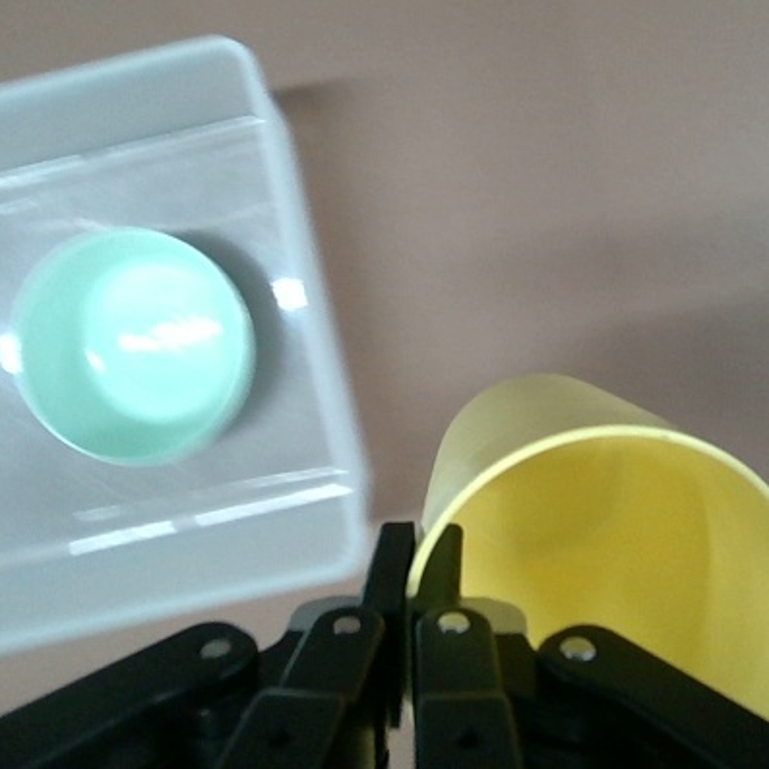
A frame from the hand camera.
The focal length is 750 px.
Input: Depth of the cup at (607, 518) from the viewer? Tell me briefly.
Output: Somewhere near 23.5 centimeters.
Input: Test: the mint-green bowl width greater than 6 centimeters?
Output: yes
